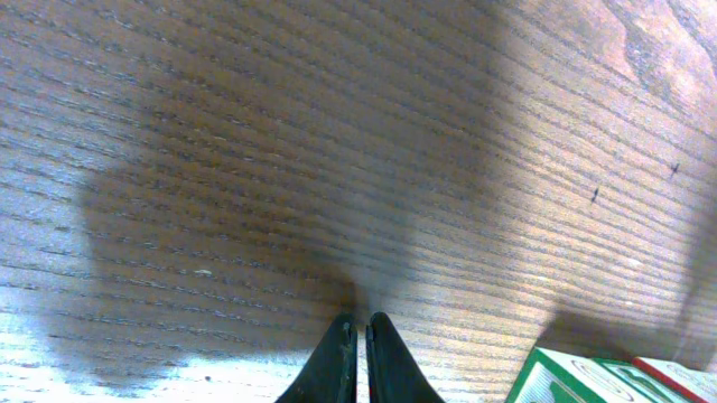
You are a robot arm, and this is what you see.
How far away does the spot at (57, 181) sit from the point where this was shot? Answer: 0.067 m
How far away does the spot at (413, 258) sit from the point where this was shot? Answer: 0.099 m
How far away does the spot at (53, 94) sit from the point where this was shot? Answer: 0.064 m
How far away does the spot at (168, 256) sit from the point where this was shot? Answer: 0.077 m
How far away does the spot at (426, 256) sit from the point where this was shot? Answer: 0.100 m
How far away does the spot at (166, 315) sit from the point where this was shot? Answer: 0.080 m
